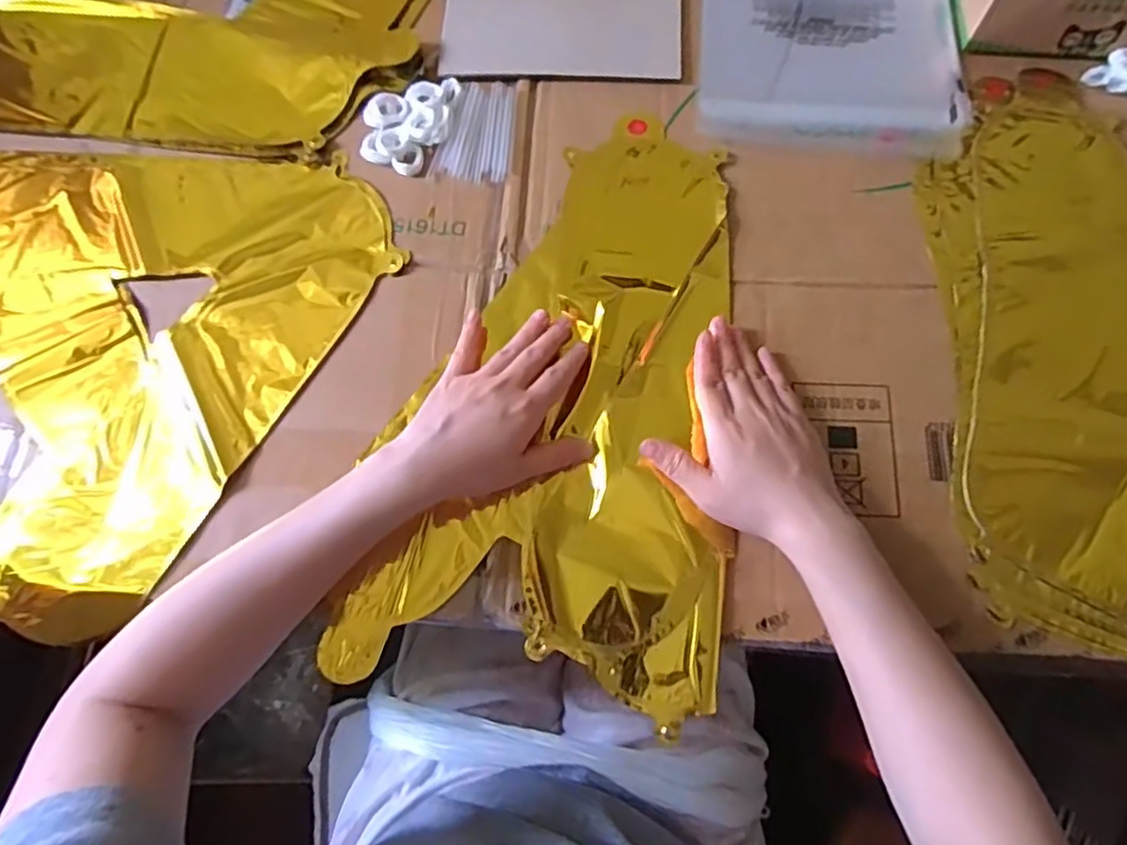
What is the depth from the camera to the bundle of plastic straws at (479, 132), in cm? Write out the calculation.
Opposite edges: (474, 82), (474, 181)
Physical span across the line of sight ≈ 7.7 cm
Apparent span = 181 − 82 = 99 px
Focal length ≈ 660 px
Distance from the camera = focal length × physical span ÷ apparent span = 660 × 7.7 ÷ 99 = 51.3 cm
